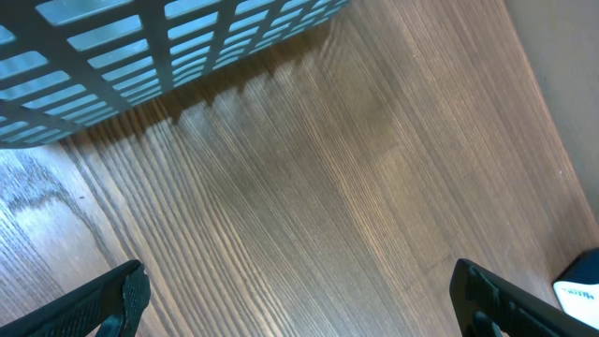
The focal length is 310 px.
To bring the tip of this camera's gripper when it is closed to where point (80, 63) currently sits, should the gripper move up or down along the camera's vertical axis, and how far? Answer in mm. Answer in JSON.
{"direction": "up", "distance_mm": 82}

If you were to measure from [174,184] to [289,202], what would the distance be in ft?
0.391

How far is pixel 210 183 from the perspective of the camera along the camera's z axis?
12.13 inches

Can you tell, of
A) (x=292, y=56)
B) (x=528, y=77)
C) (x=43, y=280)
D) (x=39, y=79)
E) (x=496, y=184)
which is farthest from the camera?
(x=528, y=77)

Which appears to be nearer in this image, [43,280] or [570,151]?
[43,280]

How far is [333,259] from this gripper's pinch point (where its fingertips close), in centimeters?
26.4

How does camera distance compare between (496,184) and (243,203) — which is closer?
(243,203)

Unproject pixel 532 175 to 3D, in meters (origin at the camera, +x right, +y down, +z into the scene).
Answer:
(0.351, 0.010, 0.456)

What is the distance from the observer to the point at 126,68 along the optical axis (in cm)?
16.7

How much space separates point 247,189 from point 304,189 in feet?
0.208

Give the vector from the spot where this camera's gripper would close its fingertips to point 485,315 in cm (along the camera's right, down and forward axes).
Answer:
(4.9, 0.5, -1.6)

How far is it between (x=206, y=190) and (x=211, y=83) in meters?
0.110

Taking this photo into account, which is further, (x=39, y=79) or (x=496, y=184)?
(x=496, y=184)

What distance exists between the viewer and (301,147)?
341mm

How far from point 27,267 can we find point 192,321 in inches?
5.86

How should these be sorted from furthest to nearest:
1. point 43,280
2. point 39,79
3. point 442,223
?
point 442,223 → point 43,280 → point 39,79

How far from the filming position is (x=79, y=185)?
0.272m

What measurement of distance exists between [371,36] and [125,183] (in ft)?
1.057

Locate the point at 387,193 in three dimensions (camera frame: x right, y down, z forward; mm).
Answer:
(106, 30, 373)

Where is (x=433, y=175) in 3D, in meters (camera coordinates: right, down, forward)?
(0.175, 0.008, 0.398)

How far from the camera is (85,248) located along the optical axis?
27.2 centimetres

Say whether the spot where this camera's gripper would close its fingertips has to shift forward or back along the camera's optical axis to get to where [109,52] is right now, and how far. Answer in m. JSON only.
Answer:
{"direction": "forward", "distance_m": 0.043}

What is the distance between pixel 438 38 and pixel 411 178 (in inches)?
7.74

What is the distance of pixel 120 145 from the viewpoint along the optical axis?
0.932ft

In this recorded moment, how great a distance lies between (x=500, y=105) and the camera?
44.2cm

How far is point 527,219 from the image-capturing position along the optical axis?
17.69 inches

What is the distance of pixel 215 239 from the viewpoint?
1.008 ft
